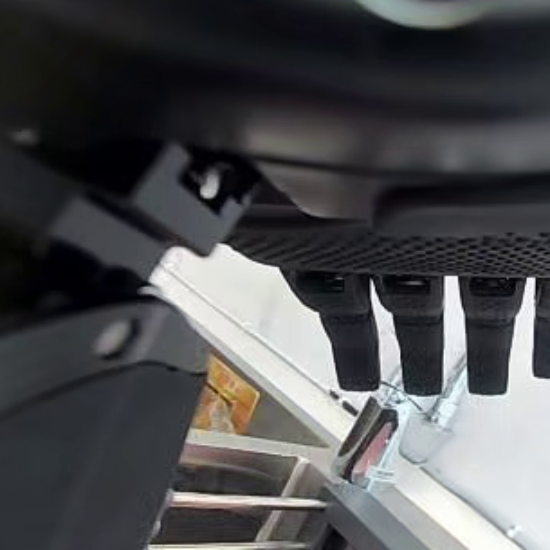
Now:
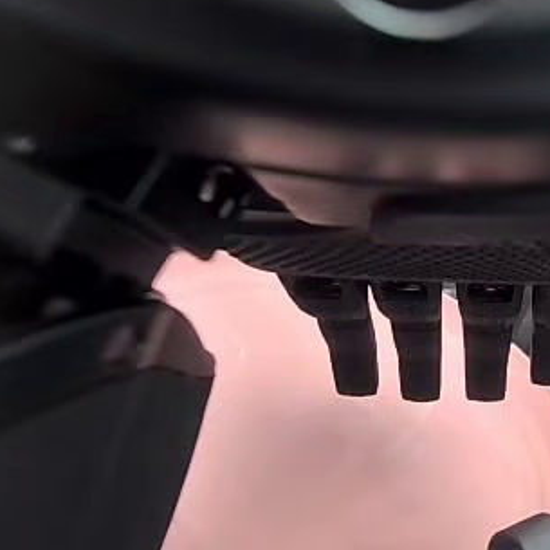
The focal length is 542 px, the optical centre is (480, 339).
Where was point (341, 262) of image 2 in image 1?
on the gripper
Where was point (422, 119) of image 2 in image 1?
on the gripper
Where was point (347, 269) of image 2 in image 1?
on the gripper
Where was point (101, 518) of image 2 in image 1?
on the gripper
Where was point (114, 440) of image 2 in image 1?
on the gripper
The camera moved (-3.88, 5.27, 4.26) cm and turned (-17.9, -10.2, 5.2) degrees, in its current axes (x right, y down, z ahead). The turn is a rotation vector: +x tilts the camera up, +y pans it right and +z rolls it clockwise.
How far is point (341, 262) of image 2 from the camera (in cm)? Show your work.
Same point in image 1: it moves with the camera, so can't triangulate
Depth by eye: about 8.3 cm
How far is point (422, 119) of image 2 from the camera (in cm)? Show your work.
Same point in image 1: it moves with the camera, so can't triangulate
Depth by eye: about 5.3 cm
